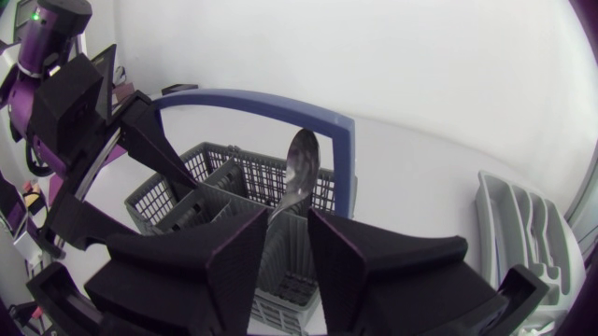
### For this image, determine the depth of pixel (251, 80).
85.7 centimeters

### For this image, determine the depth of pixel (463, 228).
26.4 centimeters

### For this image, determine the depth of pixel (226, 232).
6.1 centimeters

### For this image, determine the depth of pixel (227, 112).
74.6 centimeters

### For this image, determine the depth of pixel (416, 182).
38.1 centimeters

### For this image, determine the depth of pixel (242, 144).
53.0 centimeters

